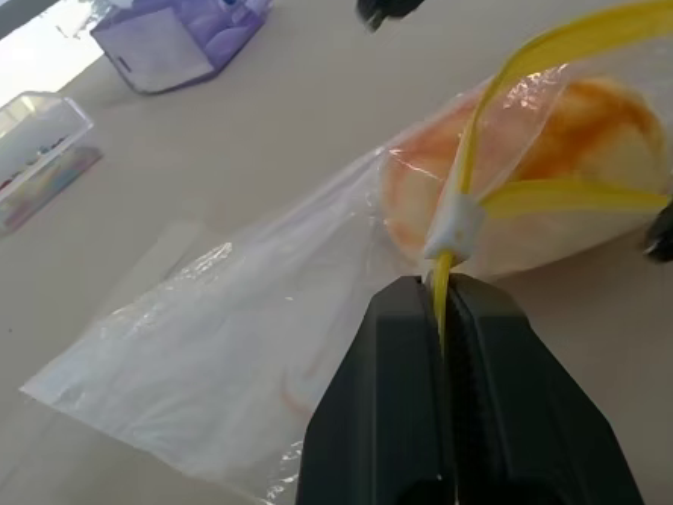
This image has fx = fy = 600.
what's the real distance point <526, 258> to point <202, 17>
=> Looks like 336 mm.
Verify: point <70, 181> has smaller depth from the camera than point <526, 258>.
=> No
Straight-line distance, point <156, 226> to point <70, 181>?
=> About 140 mm, straight-line.
Let me check the distance from point <308, 446> to point <8, 194>.
=> Roughly 389 mm.
whats closer to the camera point <156, 226> or point <308, 446>
=> Point <308, 446>, I think.
